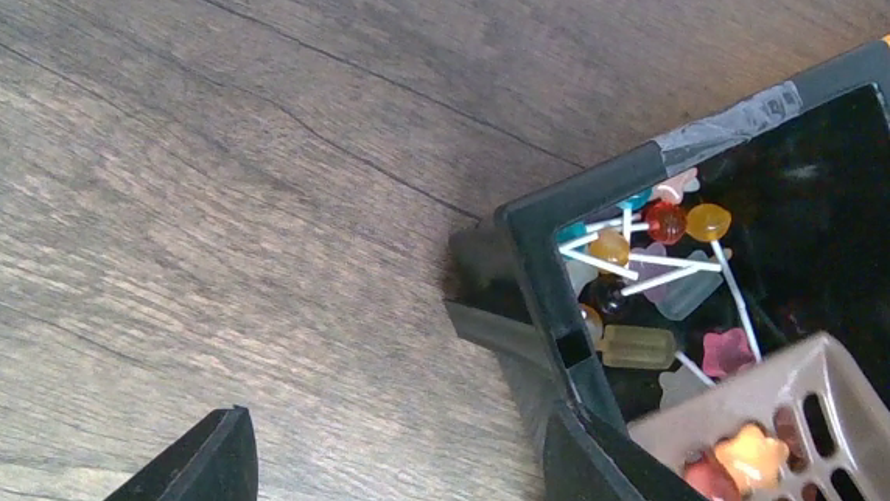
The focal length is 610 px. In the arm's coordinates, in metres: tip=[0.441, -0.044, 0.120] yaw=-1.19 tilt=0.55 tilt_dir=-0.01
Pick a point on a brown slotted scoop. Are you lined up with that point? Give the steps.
Brown slotted scoop: pixel (808, 397)
Where the gripper would land: (326, 348)
Gap right in the image ≈ 0.142 m
Gap up in the image ≈ -0.015 m
Image right, in the arm's axes = (cos(yaw), sin(yaw)) = (cos(-1.19), sin(-1.19)) = (0.372, -0.928)
Image up, in the arm's axes = (-sin(yaw), cos(yaw)) = (0.928, 0.372)
Move = gap right × image right + gap up × image up = 0.142 × (0.372, -0.928) + (-0.015) × (0.928, 0.372) = (0.039, -0.137) m
Goal = tip + move = (0.441, -0.044) + (0.039, -0.137) = (0.480, -0.181) m
Distance to move = √(0.039² + (-0.137)²) = 0.142 m
Lined up (within 0.02 m)? 0.142 ≥ 0.02, so no
